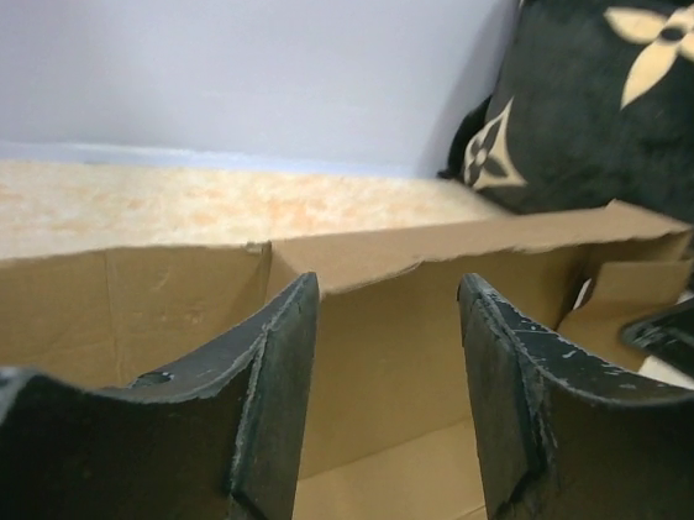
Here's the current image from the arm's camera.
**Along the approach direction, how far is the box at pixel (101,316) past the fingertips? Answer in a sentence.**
The gripper's remaining advance to be level with the box at pixel (101,316) is 0.015m.

